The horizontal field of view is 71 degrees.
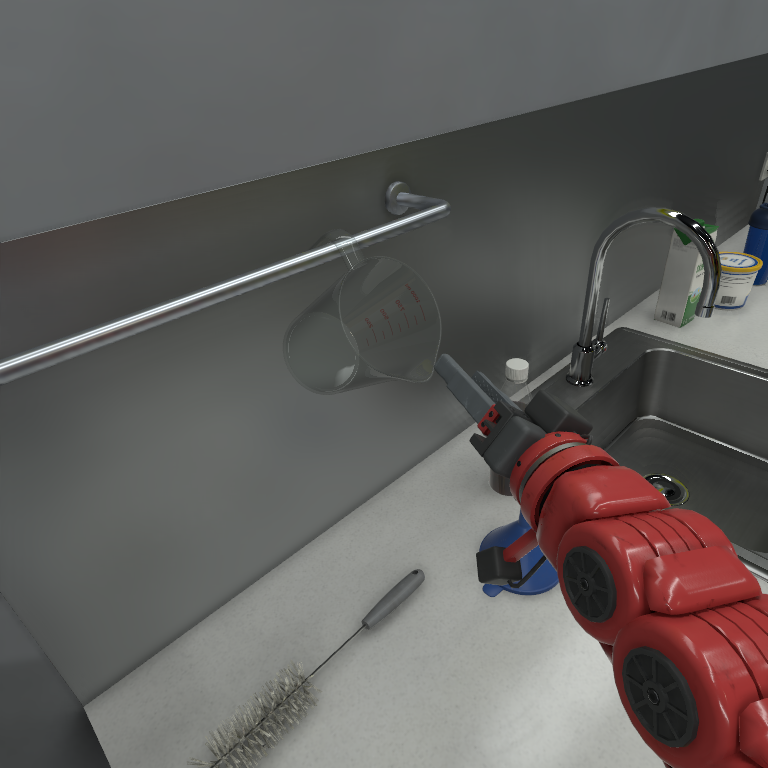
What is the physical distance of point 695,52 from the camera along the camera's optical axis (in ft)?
3.61

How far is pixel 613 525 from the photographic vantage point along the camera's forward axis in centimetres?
28.9

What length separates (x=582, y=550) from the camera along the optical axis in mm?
290

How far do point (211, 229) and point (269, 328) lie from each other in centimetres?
13.0

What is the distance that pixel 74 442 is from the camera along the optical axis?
50.5 cm

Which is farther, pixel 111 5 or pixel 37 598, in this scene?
pixel 37 598

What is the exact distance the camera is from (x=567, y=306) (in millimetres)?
1106

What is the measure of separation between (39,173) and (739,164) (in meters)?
1.75

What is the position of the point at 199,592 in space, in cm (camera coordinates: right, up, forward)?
(-23.3, -26.3, 68.3)

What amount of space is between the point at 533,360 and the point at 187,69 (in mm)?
812

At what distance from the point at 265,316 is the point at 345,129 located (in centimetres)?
22.2

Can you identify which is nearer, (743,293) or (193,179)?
(193,179)

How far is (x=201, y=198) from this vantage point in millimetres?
506

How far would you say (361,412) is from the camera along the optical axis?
0.78 meters

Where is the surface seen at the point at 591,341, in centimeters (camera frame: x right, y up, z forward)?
(40.3, 8.2, 105.1)

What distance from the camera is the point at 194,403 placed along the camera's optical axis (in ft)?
1.90

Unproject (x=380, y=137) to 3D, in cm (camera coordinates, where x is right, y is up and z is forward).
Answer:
(-0.4, 28.5, 62.7)

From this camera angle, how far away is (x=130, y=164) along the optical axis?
0.46m

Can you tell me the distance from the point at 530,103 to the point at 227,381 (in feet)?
1.96

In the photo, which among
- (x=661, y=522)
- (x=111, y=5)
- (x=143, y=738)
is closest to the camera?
(x=661, y=522)

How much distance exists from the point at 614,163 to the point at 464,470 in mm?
651

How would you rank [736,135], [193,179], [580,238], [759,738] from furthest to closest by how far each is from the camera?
[736,135], [580,238], [193,179], [759,738]

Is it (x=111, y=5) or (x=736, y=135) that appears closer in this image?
(x=111, y=5)
